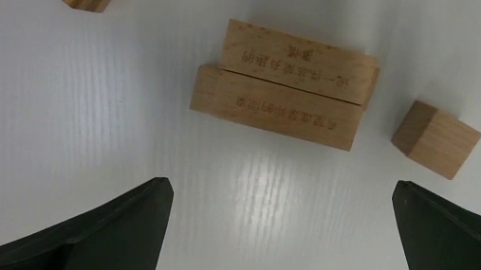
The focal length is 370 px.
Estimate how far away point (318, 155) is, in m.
0.224
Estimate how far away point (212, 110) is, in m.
0.188
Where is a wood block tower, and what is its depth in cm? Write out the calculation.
Location: (280, 97)
Opposite edges: (273, 131), (297, 37)
Size in pixels = √((297 − 273)² + (131 − 37)²) = 97 px
True size ≈ 4.8 cm
Distance from the camera = focal length × true size ÷ size in pixels = 370 × 4.8 ÷ 97 = 18.3 cm
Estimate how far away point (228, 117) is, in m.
0.189
